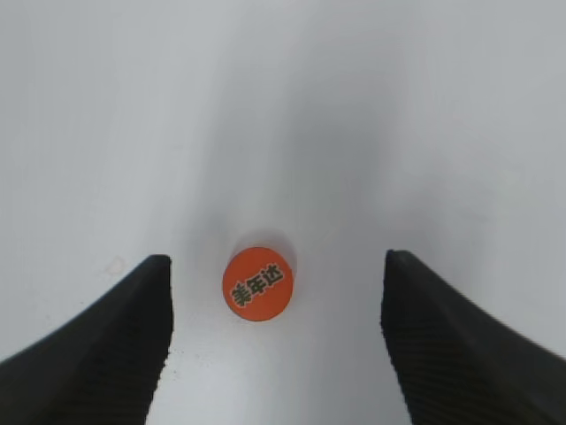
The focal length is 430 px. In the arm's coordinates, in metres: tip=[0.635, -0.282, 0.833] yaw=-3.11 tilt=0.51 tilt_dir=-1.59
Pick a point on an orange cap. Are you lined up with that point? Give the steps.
Orange cap: at (258, 276)
Spot straight below the gripper: (275, 270)
Error right in the image ≈ -0.006 m
Error up in the image ≈ -0.002 m
Image right, in the arm's axes = (cos(yaw), sin(yaw)) = (cos(-3.11), sin(-3.11)) = (-1.000, -0.032)
Image up, in the arm's axes = (-sin(yaw), cos(yaw)) = (0.032, -1.000)
Move = error right × image right + error up × image up = -0.006 × (-1.000, -0.032) + (-0.002) × (0.032, -1.000) = (0.006, 0.002) m
Target = tip + move = (0.635, -0.282) + (0.006, 0.002) = (0.641, -0.280) m
Length of the move = √(0.006² + 0.002²) = 0.006 m
Lined up (within 0.02 m)? 0.006 < 0.02, so yes
